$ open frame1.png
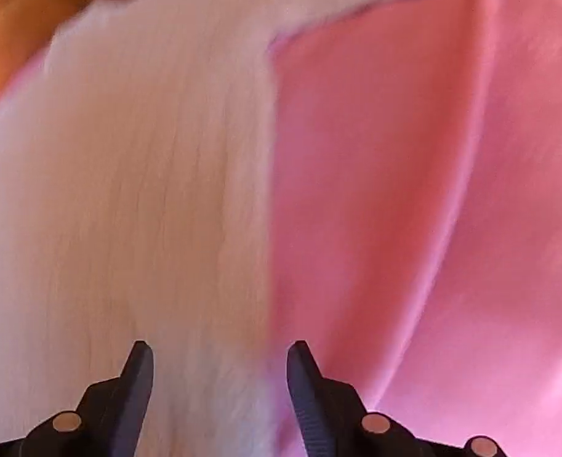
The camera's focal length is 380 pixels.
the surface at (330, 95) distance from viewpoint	0.184 m.
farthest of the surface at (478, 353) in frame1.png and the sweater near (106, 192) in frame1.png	The sweater near (106, 192) in frame1.png.
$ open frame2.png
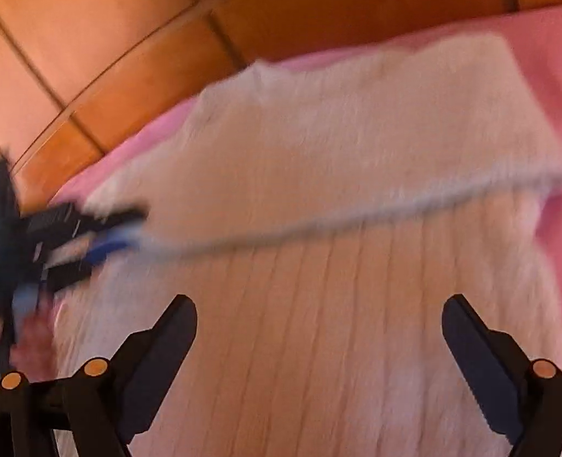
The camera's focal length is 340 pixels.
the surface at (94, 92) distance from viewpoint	0.519 m.
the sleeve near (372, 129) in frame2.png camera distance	0.203 m.
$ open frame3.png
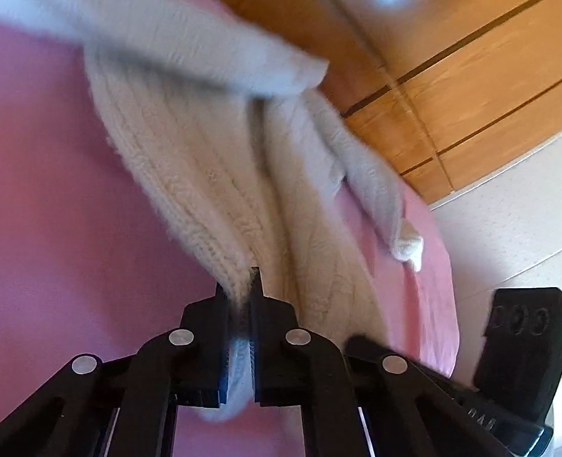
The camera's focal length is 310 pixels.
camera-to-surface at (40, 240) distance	0.098 m.
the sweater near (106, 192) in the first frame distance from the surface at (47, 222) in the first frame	0.058 m.
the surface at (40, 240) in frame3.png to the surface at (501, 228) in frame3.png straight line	1.385 m.
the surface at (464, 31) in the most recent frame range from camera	0.472 m.
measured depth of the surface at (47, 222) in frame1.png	0.227 m.
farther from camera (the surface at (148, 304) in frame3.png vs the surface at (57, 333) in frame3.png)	The surface at (148, 304) in frame3.png.
